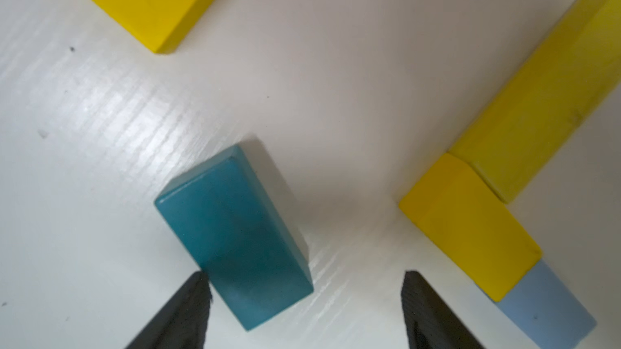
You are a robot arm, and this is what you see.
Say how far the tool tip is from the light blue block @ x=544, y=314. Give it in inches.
Around 4.9 in
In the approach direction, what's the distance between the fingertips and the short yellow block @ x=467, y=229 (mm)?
Around 21 mm
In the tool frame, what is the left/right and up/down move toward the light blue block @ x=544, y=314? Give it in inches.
Right 4.5 in and down 1.6 in
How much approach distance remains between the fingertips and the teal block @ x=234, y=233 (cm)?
Around 0.7 cm
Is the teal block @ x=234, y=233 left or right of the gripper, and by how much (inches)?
Left 0.9 in
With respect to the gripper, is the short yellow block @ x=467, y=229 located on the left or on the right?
Right
